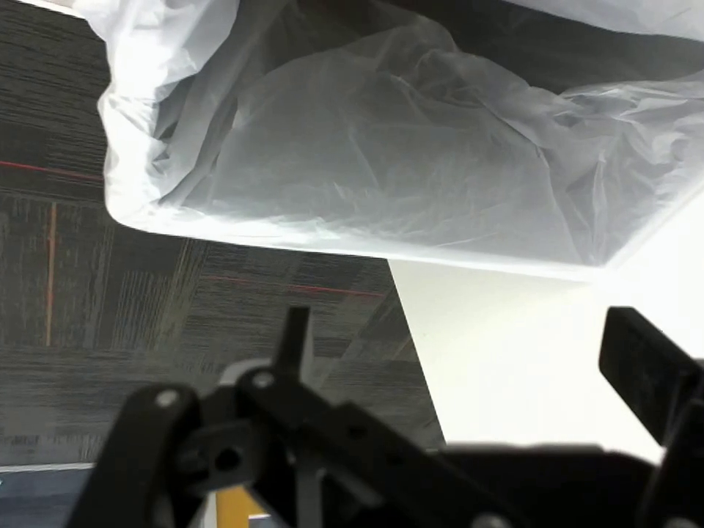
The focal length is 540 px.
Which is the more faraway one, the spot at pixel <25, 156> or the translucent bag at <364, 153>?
the spot at pixel <25, 156>
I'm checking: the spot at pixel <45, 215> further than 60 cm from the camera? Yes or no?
yes
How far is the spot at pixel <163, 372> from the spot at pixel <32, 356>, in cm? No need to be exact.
around 46 cm
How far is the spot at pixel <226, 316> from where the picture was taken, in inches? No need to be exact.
around 77 in
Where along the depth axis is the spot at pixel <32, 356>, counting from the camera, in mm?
around 1923 mm
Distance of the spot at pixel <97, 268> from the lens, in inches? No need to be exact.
around 64 in
